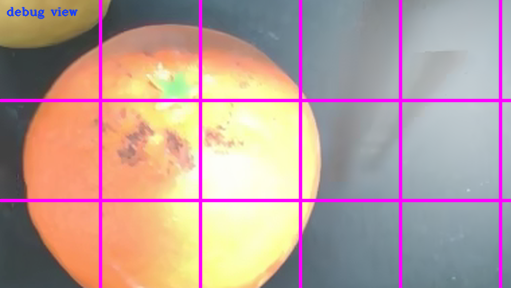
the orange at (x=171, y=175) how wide 6 centimeters
